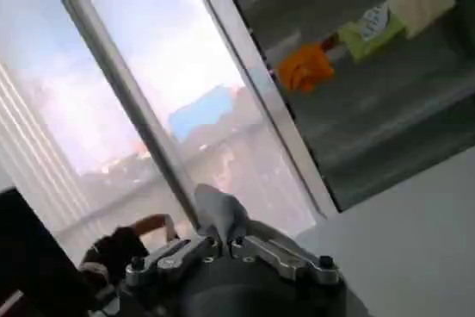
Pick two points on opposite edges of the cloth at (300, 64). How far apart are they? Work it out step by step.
Physical size ≈ 14.5 cm
Edge pixels: (293, 53), (315, 85)
Size in the image = √((315 - 293)² + (85 - 53)²) = 39 px
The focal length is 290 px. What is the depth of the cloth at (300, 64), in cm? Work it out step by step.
Depth = focal length × physical size / size in the image = 290 × 14.5 / 39 = 107.8 cm
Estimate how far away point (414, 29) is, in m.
1.004
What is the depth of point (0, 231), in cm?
58.5
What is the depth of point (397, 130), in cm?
106.7
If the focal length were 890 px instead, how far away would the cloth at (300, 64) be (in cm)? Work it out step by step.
Depth = focal length × physical size / size in the image = 890 × 14.5 / 39 = 330.9 cm
